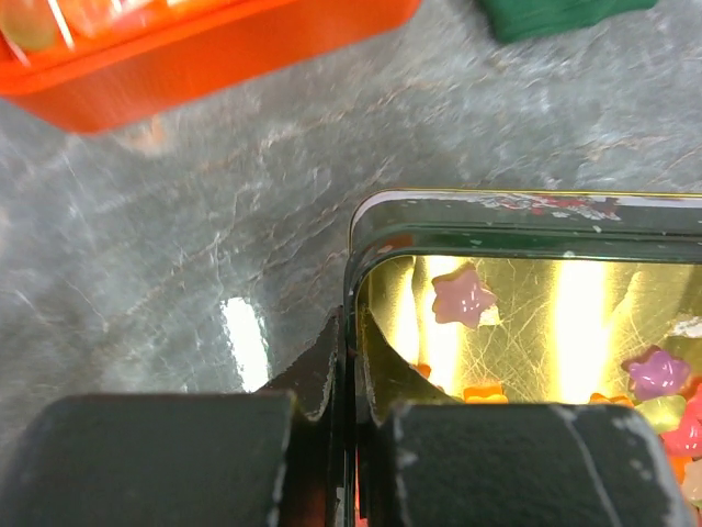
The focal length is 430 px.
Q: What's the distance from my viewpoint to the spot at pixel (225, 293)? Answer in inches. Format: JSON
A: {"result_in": 7.7}
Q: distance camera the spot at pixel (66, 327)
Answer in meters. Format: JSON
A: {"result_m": 0.188}
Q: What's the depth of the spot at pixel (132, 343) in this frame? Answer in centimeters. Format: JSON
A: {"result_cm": 19.1}
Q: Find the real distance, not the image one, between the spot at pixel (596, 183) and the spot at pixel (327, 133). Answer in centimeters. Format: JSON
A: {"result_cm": 14.0}
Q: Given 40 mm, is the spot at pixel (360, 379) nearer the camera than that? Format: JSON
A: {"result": false}
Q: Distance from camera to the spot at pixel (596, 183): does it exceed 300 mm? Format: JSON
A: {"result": false}
